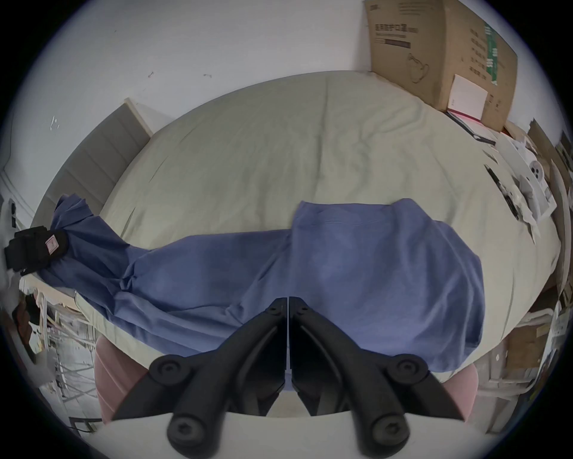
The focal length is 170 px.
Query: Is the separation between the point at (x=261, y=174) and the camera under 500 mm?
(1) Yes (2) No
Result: 1
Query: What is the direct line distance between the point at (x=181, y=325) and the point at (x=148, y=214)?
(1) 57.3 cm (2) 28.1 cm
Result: 2
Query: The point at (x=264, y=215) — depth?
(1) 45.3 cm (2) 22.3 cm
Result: 2
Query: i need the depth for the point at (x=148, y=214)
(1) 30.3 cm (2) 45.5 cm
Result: 1
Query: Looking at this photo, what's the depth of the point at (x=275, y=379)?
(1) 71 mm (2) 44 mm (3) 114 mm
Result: 1
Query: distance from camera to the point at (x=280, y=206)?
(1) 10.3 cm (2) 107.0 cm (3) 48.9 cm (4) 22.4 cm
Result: 4
